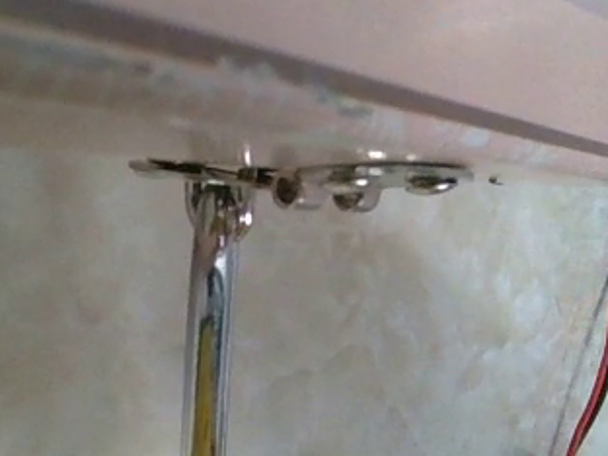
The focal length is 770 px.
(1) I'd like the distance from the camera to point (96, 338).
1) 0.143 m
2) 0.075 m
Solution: 1)
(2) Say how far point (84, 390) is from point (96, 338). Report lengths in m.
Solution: 0.010 m.
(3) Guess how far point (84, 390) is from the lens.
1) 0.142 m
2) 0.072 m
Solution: 1)
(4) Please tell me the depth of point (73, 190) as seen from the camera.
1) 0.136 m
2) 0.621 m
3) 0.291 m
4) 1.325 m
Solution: 1)
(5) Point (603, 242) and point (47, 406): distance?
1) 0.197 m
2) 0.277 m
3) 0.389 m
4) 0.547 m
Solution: 3)
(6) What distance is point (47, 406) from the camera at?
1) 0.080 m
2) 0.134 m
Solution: 2)
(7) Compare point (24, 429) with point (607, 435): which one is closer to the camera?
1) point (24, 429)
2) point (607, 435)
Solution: 1)
